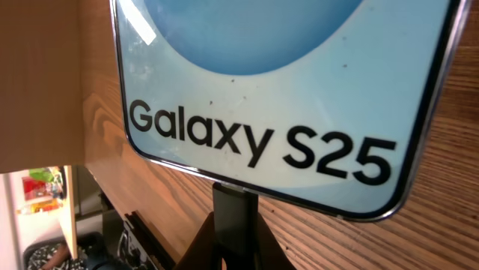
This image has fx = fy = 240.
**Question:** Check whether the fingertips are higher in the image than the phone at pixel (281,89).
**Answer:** No.

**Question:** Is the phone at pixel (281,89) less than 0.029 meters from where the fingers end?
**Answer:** No.

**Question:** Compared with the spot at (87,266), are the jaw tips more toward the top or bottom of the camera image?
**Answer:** Top.

